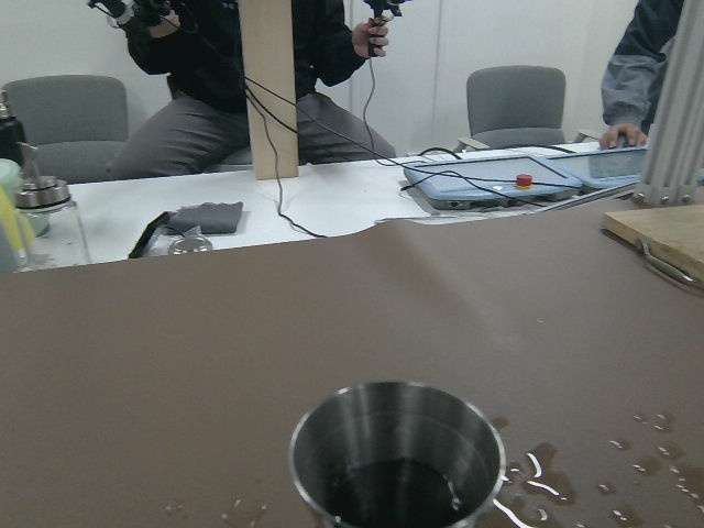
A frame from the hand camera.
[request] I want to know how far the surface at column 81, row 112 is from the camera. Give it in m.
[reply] 1.95 m.
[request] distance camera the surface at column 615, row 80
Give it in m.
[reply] 1.43 m.
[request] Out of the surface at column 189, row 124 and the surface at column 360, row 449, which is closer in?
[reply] The surface at column 360, row 449.
